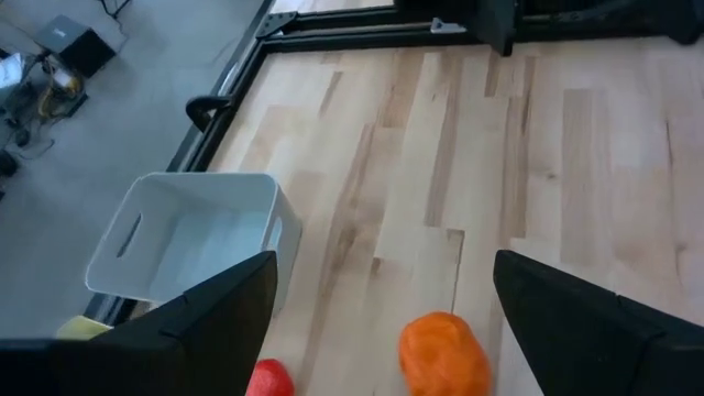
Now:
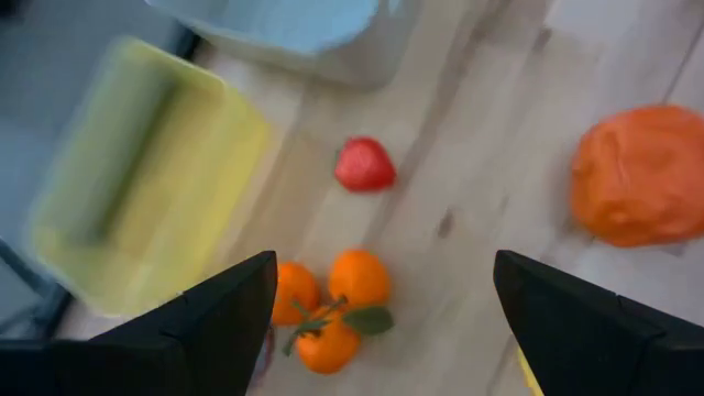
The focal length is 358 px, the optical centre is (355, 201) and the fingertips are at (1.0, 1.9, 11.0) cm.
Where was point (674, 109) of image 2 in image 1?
[436, 317]
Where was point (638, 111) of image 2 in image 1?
[418, 320]
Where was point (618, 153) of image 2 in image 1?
[411, 353]
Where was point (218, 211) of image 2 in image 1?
out of view
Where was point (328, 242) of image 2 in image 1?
out of view
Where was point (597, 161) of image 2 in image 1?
[405, 359]
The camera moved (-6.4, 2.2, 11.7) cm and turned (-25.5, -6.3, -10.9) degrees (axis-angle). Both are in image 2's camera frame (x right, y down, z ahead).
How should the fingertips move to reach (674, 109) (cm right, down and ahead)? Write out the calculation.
In image 1: (436, 317)
Lens distortion: small
Without the rotation = (436, 317) rotated by (25.5, 6.3, 10.9) degrees = (466, 172)
Shift in x = 466 − 674 = -208 px
Pixels from centre = 466 − 355 = 111 px
Depth = (focal length × move right − pixels from centre × move ahead) / shift = (358 × (-6.4) − 111 × 11.7) / (-208) = (-2291.2 − 1298.7) / (-208) = -3589.9 / (-208) = 17.3 cm
Right of the camera ≈ 15.7 cm
Down from the camera ≈ -4.5 cm
Offset = (right, down, depth) − fingertips = (15.7, -4.5, 17.3) − (1.0, 1.9, 11.0) = (14.7, -6.4, 6.3) cm
Between the fingers? no
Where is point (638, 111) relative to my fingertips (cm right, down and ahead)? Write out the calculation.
In image 1: (418, 320)
Lens distortion: small
Without the rotation = (418, 320) rotated by (25.5, 6.3, 10.9) degrees = (447, 171)
Shift in x = 447 − 638 = -191 px
Pixels from centre = 447 − 355 = 92 px
Depth = (focal length × move right − pixels from centre × move ahead) / shift = (358 × (-6.4) − 92 × 11.7) / (-191) = (-2291.2 − 1076.4) / (-191) = -3367.6 / (-191) = 17.6 cm
Right of the camera ≈ 14.2 cm
Down from the camera ≈ -4.5 cm
Offset = (right, down, depth) − fingertips = (14.2, -4.5, 17.6) − (1.0, 1.9, 11.0) = (13.2, -6.4, 6.6) cm
Between the fingers? no
